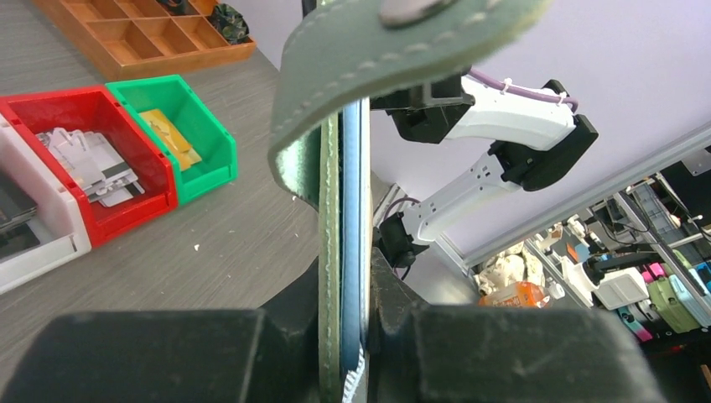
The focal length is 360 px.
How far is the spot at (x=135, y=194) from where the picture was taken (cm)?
about 49.6 centimeters
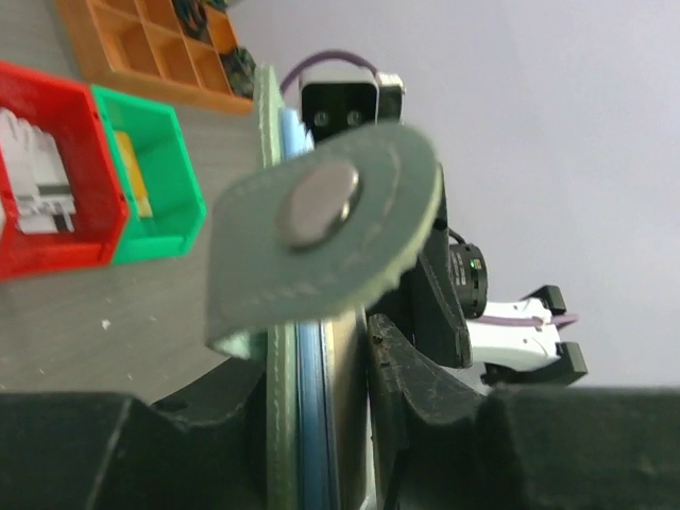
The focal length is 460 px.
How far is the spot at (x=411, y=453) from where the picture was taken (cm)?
about 5.6 centimeters
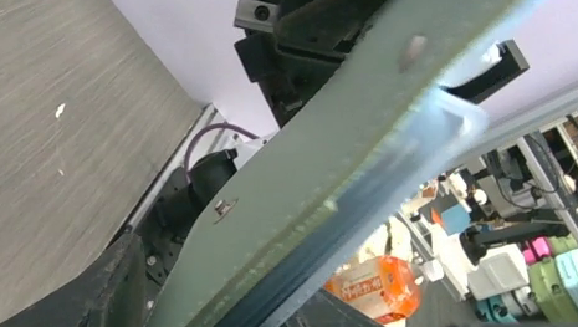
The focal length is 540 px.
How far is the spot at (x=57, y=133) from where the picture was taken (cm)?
about 61.1 centimeters
